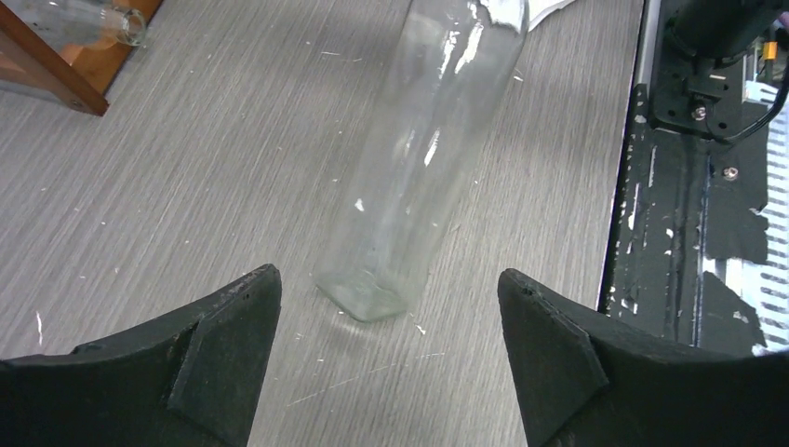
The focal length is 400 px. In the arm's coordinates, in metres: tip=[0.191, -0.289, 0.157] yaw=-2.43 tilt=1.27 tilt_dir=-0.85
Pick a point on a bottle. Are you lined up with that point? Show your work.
Bottle: at (94, 23)
Where the gripper would land if it went straight down: (397, 331)
Gap right in the image: about -0.252 m
Gap up in the image: about 0.245 m
Image right, in the arm's axes = (cos(yaw), sin(yaw)) = (cos(-2.43), sin(-2.43)) = (-0.757, -0.653)
Image up, in the arm's axes = (-sin(yaw), cos(yaw)) = (0.653, -0.757)
Move = gap right * image right + gap up * image up = -0.252 * (-0.757, -0.653) + 0.245 * (0.653, -0.757) = (0.351, -0.021) m
New position = tip + move = (0.191, -0.289) + (0.351, -0.021) = (0.542, -0.310) m
Distance to move = sqrt(0.351^2 + (-0.021)^2) = 0.352 m
Lined up (within 0.02 m)? 0.352 >= 0.02, so no
